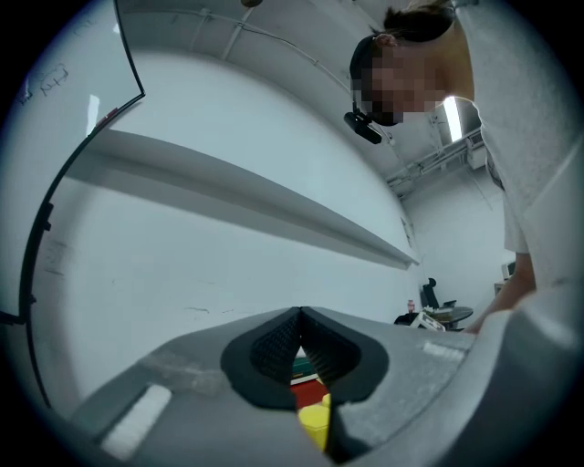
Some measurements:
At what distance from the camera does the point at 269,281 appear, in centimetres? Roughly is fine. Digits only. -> 56
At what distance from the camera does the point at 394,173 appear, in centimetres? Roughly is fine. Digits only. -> 215
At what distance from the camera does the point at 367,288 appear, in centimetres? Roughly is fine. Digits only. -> 98
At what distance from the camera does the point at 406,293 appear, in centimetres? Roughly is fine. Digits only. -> 160
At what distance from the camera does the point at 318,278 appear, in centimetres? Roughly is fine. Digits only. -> 72
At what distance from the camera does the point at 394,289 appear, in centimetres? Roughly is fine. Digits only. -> 134
